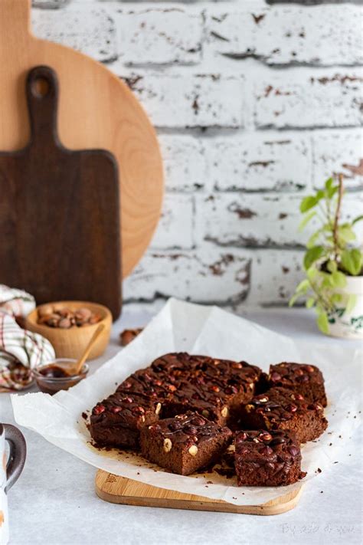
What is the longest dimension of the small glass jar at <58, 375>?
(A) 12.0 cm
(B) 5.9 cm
B

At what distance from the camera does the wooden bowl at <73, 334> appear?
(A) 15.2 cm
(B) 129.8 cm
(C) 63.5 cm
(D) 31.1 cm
B

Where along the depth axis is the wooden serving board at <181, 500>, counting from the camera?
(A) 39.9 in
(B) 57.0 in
A

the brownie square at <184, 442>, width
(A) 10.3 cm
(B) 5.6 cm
B

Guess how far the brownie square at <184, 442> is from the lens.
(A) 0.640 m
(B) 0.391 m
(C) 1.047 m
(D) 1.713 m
C

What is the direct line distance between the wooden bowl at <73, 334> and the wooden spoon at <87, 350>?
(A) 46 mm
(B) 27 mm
A

